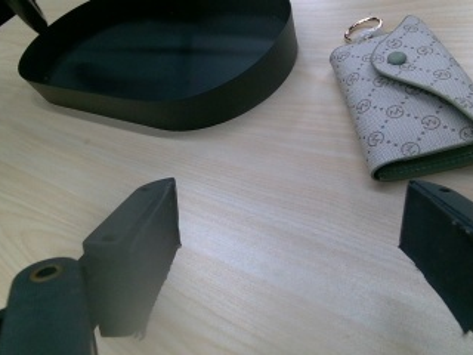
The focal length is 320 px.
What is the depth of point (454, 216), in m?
0.075
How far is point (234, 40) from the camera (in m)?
0.284
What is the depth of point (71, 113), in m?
0.291
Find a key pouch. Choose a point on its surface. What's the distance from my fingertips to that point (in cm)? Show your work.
Where the fingertips would meet: pixel (286, 195), depth ≈ 11.2 cm
Key pouch: pixel (432, 129), depth ≈ 15.6 cm
Forward = object depth − fingertip depth = 15.6 − 11.2 = 4.4 cm
Right of the fingertips ≈ 7.5 cm
Down from the fingertips ≈ -3.0 cm
Straight-line distance = √(forward² + right² + down²) = √(4.4² + 7.5² + (-3.0)²) = 9.2 cm
